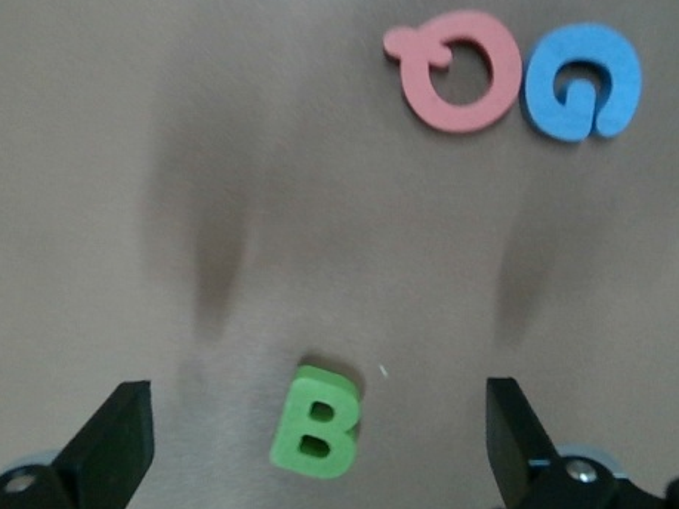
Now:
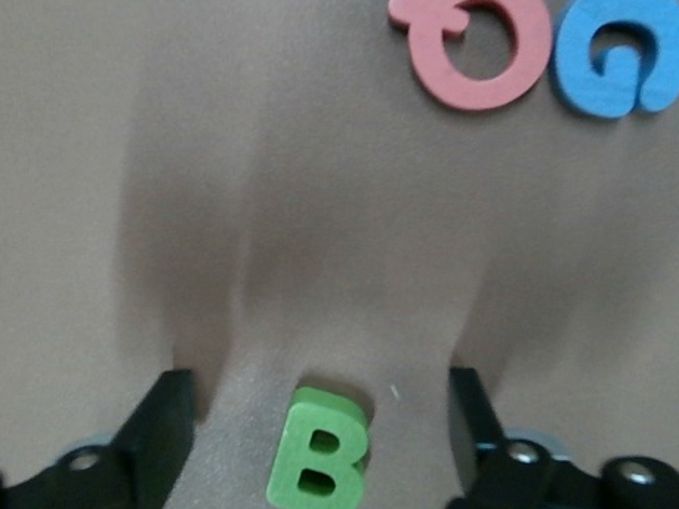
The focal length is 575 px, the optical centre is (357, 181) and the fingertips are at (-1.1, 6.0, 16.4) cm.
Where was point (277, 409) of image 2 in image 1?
[282, 383]
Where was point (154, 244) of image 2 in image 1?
[174, 238]
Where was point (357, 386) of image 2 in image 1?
[351, 366]
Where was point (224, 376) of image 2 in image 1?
[234, 354]
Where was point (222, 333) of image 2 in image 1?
[233, 316]
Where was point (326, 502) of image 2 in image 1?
[322, 463]
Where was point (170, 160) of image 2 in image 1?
[191, 166]
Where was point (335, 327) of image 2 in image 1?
[332, 314]
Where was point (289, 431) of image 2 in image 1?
[291, 402]
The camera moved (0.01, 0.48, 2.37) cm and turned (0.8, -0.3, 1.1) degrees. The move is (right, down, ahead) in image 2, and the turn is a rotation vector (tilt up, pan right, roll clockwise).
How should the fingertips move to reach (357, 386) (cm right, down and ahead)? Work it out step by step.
In image 1: (351, 366)
Lens distortion: small, but the point shifts too little to triangulate reliably
Depth by eye ~ 15.4 cm
Right of the camera = (x - centre x) * depth / focal length = (357 - 357) * 15.4 / 575 = 0.0 cm
Down from the camera = (y - centre y) * depth / focal length = (386 - 181) * 15.4 / 575 = 5.5 cm
From the fingertips = (right, down, depth) - fingertips = (0.0, 5.5, 15.4) - (-1.1, 6.0, 16.4) = (1.1, -0.5, -1.0) cm
Between the fingers? yes
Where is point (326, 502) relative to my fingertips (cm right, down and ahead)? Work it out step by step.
In image 1: (322, 463)
Lens distortion: small
With the camera's turn undone = (322, 463) rotated by (-0.8, 0.3, -1.1) degrees = (330, 474)
Shift in y = 474 - 502 = -28 px
Pixels from centre = 474 - 181 = 293 px
Depth = (focal length * move down - pixels from centre * move ahead) / shift = (575 * 0.48 - 293 * 2.37) / (-28) = (276 - 694.41) / (-28) = -418.41 / (-28) = 14.9 cm
Right of the camera = (x - centre x) * depth / focal length = (326 - 357) * 14.9 / 575 = -0.8 cm
Down from the camera = (y - centre y) * depth / focal length = (502 - 181) * 14.9 / 575 = 8.3 cm
From the fingertips = (right, down, depth) - fingertips = (-0.8, 8.3, 14.9) - (-1.1, 6.0, 16.4) = (0.3, 2.3, -1.5) cm
Between the fingers? no
